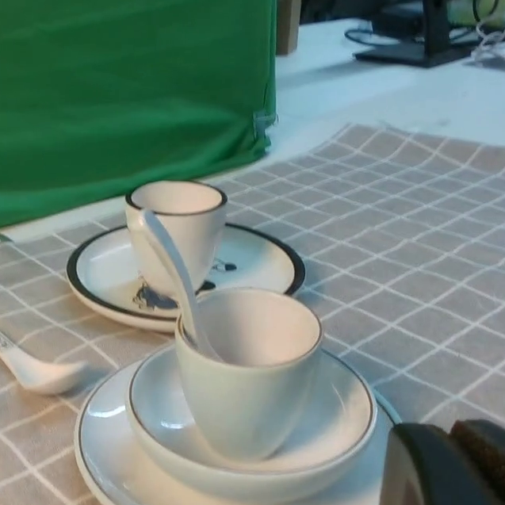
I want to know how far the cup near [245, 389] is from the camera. The cup near [245, 389] sits about 13.4 in away.
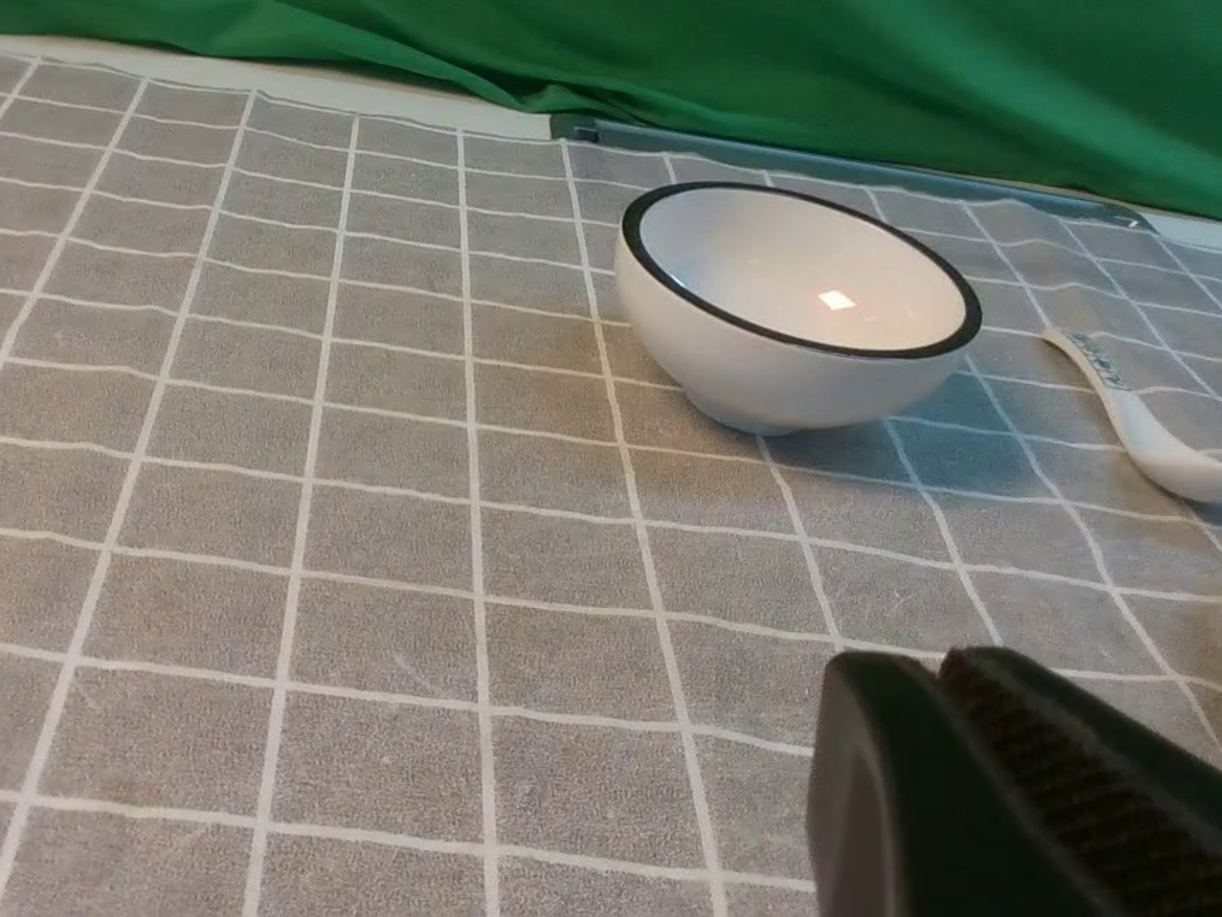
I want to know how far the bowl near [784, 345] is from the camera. The bowl near [784, 345] sits about 14.3 in away.
